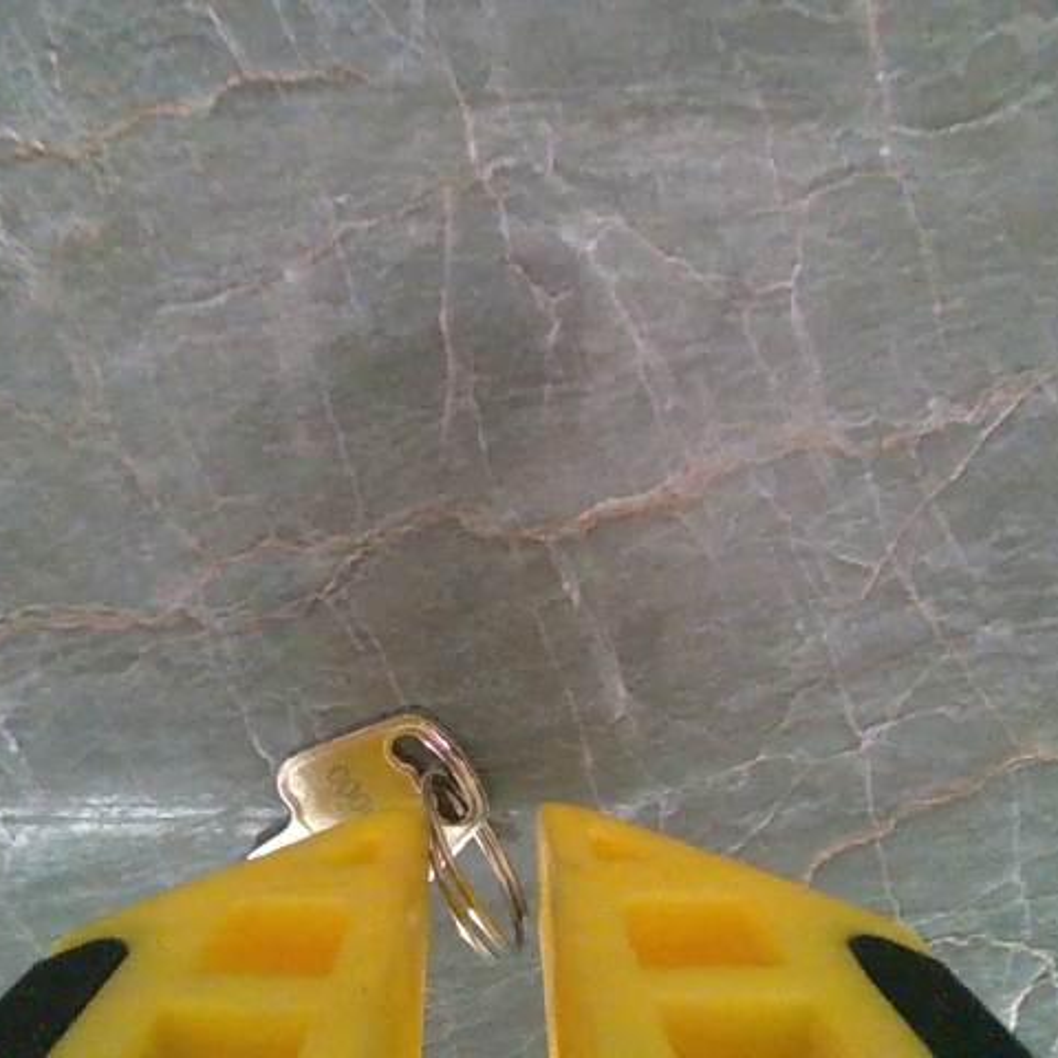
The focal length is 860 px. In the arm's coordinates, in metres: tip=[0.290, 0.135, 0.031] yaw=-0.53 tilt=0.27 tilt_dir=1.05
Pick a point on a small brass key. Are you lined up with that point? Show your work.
Small brass key: at (347, 781)
Going straight down, the gripper lands at: (486, 776)
Error right in the image ≈ -0.017 m
Error up in the image ≈ 0.000 m
Image right, in the arm's axes = (cos(yaw), sin(yaw)) = (cos(-0.53), sin(-0.53)) = (0.863, -0.506)
Image up, in the arm's axes = (-sin(yaw), cos(yaw)) = (0.506, 0.863)
Move = error right · image right + error up · image up = -0.017 · (0.863, -0.506) + 0.000 · (0.506, 0.863) = (-0.015, 0.009) m
Target = tip + move = (0.290, 0.135) + (-0.015, 0.009) = (0.275, 0.144) m
Distance to move = √((-0.015)² + 0.009²) = 0.017 m
Lined up (within 0.02 m)? 0.017 < 0.02, so yes
